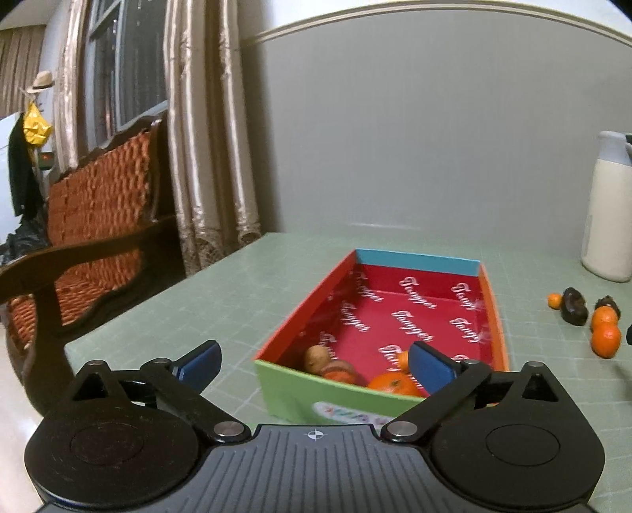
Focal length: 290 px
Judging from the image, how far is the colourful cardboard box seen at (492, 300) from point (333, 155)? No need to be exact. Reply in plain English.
I'd say 51 cm.

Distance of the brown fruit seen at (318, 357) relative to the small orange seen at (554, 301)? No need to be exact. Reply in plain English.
Somewhere around 32 cm.

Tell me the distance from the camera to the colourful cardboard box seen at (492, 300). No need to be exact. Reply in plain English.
The colourful cardboard box seen at (492, 300) sits about 23 cm away.

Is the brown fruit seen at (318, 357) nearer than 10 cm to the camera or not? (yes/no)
No

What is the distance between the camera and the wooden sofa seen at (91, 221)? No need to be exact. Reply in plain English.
Close to 93 cm.

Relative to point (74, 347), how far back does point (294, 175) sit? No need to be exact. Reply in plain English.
My estimate is 41 cm.

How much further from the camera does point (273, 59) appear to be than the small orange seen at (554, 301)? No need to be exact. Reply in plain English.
Around 31 cm deeper.

